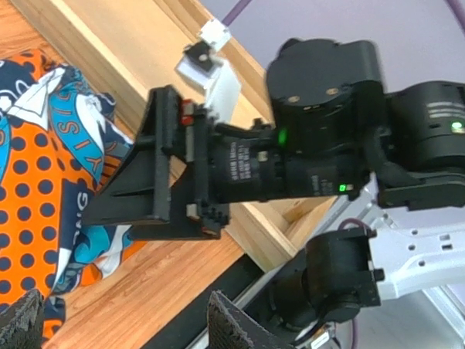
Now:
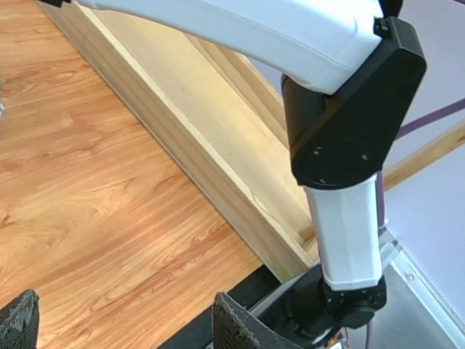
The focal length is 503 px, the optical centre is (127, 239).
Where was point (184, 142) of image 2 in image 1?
hidden
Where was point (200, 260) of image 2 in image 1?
[176, 255]
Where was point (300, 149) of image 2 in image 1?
moved
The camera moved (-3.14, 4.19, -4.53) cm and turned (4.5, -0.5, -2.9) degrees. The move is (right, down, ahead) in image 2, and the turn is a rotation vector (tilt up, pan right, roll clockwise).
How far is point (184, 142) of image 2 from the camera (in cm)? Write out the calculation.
Same point in image 1: hidden, so can't triangulate
Estimated depth ~ 67.1 cm
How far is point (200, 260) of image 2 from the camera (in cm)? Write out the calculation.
Same point in image 1: (176, 255)
Lens distortion: small
Corrected for the turn = (176, 255) rotated by (-4.5, 0.5, 2.9) degrees = (179, 297)
Parallax in y = 297 - 260 = 37 px
Pixels from centre = 297 - 239 = 58 px
Depth = (focal length * move down - pixels from centre * move ahead) / parallax = (503 * 4.19 - 58 * (-4.53)) / 37 = (2107.57 - (-262.74)) / 37 = 2370.31 / 37 = 64.1 cm
